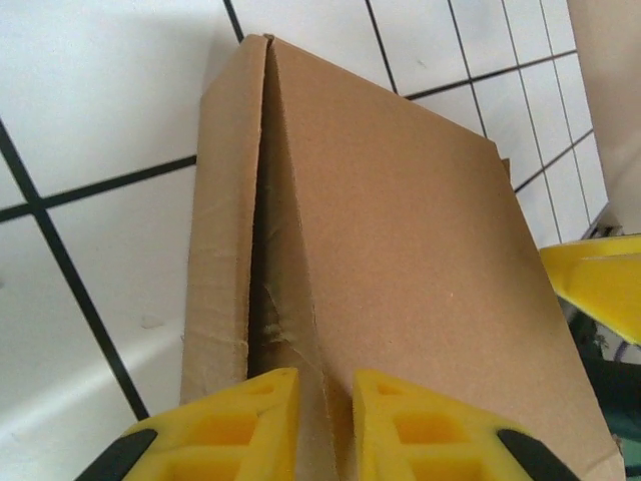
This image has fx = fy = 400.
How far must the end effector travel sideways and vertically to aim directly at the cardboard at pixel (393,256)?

2.2 cm right and 1.3 cm up

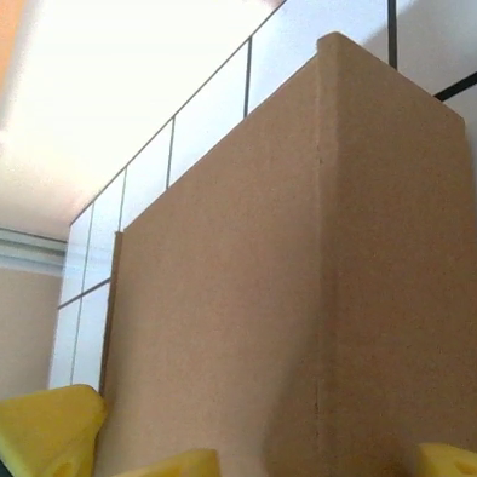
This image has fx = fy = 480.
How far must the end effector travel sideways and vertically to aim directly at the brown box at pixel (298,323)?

0.3 cm left and 2.4 cm up

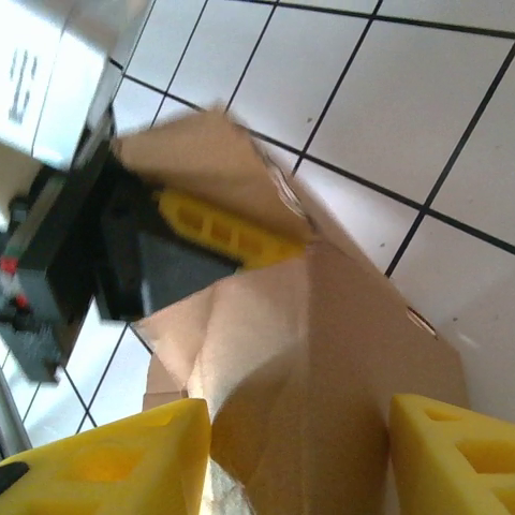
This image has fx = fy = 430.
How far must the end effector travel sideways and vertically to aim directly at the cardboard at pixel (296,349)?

0.0 cm left and 1.8 cm up

